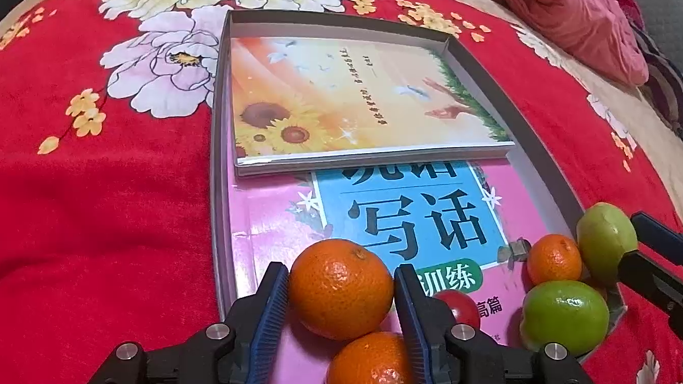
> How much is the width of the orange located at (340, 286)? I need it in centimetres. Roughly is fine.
4 cm
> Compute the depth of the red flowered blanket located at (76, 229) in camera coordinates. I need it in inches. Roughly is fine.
5 in
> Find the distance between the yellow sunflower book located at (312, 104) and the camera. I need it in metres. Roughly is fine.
0.20 m
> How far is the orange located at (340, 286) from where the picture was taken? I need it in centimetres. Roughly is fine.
11 cm
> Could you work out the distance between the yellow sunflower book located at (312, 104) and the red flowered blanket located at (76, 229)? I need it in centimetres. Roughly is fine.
16 cm
